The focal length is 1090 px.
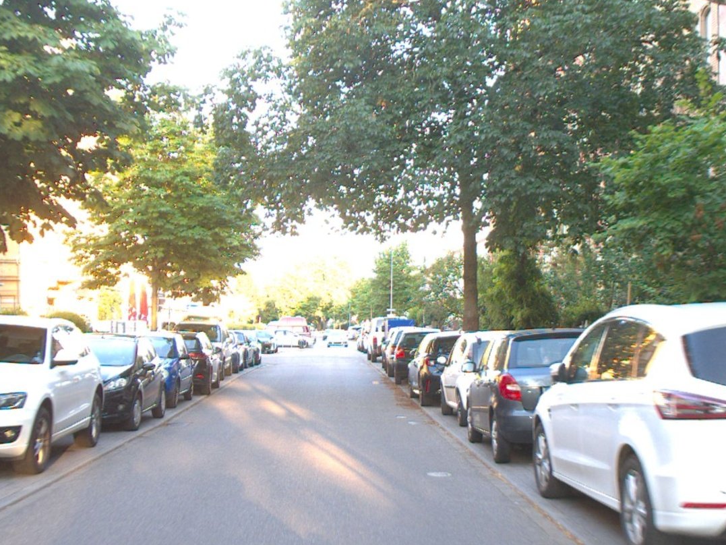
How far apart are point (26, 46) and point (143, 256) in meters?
19.0

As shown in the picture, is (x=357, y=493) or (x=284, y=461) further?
(x=284, y=461)

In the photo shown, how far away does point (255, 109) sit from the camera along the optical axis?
25580 mm

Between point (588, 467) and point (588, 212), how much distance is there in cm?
1584

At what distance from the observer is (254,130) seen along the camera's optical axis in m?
24.9

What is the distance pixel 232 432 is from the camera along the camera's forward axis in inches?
672

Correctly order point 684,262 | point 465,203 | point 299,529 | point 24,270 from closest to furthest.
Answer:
point 299,529, point 684,262, point 465,203, point 24,270

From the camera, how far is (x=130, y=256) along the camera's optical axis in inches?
1353

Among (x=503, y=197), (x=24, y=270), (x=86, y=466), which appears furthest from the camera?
(x=24, y=270)

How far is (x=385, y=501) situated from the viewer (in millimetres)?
9798

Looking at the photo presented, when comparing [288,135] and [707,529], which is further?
[288,135]

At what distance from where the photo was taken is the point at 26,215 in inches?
621

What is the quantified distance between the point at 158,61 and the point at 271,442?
17.5 feet

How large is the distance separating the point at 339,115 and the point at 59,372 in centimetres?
1452

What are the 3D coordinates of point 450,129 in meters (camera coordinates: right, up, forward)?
(2.01, 3.13, 25.23)

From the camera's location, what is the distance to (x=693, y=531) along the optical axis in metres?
6.50

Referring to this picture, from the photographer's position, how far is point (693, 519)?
6.51 meters

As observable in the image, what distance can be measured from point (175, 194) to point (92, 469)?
22.6 m

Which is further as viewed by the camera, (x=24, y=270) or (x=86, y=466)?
(x=24, y=270)

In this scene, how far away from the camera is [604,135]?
26.5 meters

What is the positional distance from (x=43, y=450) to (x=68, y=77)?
4.21 meters

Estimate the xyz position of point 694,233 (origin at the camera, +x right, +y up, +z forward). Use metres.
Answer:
(4.59, 0.51, 15.12)

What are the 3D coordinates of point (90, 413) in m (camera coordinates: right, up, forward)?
(-3.53, -1.74, 14.04)
